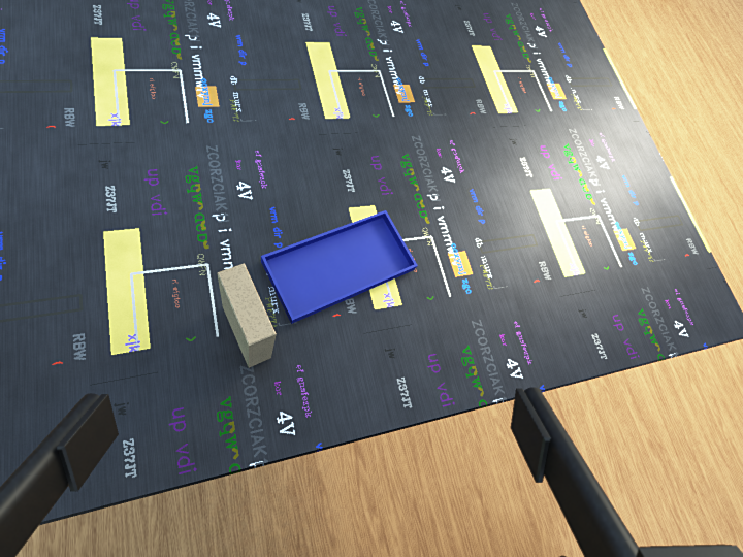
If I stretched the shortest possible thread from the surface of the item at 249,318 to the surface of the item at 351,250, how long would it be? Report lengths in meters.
0.03
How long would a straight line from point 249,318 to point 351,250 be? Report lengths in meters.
0.16
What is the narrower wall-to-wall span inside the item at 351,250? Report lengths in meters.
0.06
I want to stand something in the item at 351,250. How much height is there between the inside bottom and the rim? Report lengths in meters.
0.01
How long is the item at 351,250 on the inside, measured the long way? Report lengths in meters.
0.13
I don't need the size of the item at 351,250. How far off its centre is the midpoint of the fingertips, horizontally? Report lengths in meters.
0.18
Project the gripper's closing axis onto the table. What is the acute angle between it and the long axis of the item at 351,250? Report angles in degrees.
28
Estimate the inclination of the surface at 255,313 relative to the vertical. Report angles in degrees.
90
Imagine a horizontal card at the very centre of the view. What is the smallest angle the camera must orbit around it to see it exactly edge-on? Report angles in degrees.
64
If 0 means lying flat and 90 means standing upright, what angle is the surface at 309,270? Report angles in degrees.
0
